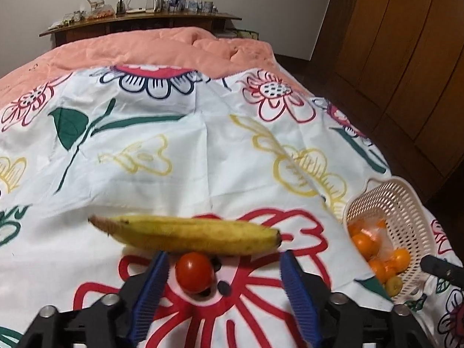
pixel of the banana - <187, 233>
